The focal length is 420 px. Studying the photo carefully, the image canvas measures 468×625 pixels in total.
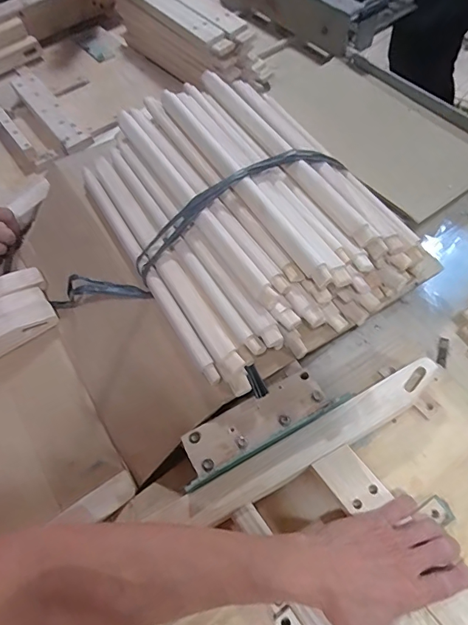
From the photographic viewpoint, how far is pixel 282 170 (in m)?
0.583

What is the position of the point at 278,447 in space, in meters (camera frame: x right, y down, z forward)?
(0.051, 0.154, 0.483)

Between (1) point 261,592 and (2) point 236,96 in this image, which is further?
(2) point 236,96

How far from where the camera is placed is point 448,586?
1.272 feet

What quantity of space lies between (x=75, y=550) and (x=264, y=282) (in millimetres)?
306

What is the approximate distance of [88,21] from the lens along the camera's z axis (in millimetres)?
1097

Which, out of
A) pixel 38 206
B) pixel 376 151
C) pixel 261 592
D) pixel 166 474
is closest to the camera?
pixel 261 592

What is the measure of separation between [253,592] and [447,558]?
0.637 feet

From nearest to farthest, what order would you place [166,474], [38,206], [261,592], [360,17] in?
1. [261,592]
2. [166,474]
3. [38,206]
4. [360,17]

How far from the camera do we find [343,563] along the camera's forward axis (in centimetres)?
38.2

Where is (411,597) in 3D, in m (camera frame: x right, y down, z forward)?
(0.155, 0.249, 0.370)

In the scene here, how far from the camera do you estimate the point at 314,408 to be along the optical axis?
19.06 inches

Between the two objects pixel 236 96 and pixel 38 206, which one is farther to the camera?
pixel 38 206

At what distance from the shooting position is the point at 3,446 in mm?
588

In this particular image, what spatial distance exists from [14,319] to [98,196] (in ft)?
0.739

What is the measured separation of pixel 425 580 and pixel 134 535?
0.265m

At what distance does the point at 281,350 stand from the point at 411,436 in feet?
0.623

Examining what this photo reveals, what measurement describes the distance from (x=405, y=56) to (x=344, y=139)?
2.129 feet

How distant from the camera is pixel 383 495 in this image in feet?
1.487

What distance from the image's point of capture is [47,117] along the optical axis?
2.802 ft

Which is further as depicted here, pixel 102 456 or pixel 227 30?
pixel 227 30

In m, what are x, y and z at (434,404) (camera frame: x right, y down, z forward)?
(0.251, 0.115, 0.527)

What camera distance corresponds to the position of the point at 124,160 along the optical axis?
66.5cm
